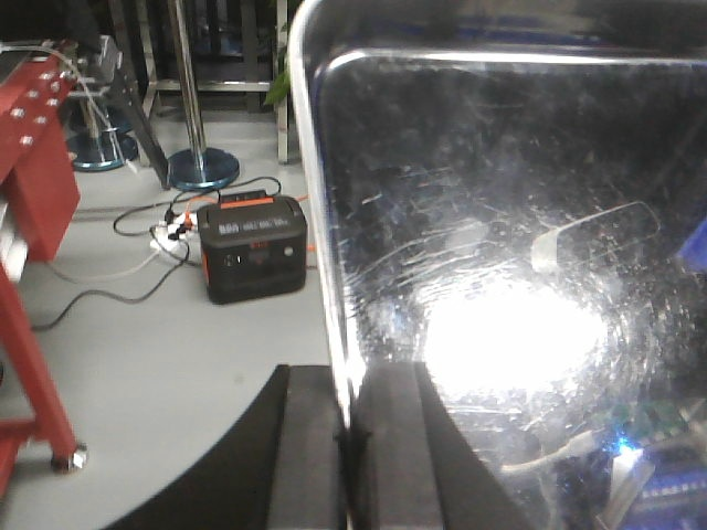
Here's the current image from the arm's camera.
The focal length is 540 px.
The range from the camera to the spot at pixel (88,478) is 121.3cm.
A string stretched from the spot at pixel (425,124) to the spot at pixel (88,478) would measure 130.4cm.
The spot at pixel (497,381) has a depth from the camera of 19.1cm.
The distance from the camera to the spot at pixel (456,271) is 19.4cm.
